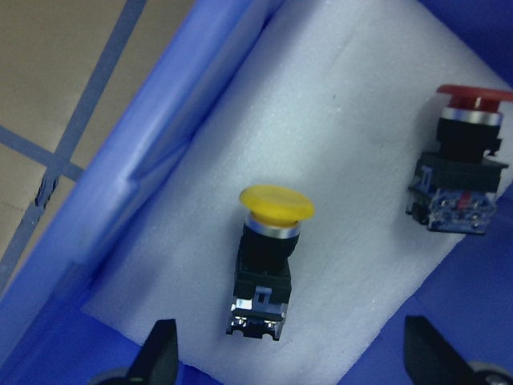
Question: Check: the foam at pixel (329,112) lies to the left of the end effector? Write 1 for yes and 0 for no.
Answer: 0

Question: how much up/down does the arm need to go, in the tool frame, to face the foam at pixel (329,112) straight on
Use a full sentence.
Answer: The up/down move of the end effector in its own frame that lines it up with the foam at pixel (329,112) is 96 mm up.

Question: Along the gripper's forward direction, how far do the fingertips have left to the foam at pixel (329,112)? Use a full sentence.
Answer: The along-axis distance from the fingertips to the foam at pixel (329,112) works out to 53 mm.

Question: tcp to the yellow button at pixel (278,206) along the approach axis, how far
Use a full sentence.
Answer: The forward distance from the fingertips along the gripper's axis to the yellow button at pixel (278,206) is 19 mm.

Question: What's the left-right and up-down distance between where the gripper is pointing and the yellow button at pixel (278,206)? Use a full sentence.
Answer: To face the yellow button at pixel (278,206) head-on, the hand should translate 3 mm left and 50 mm up.

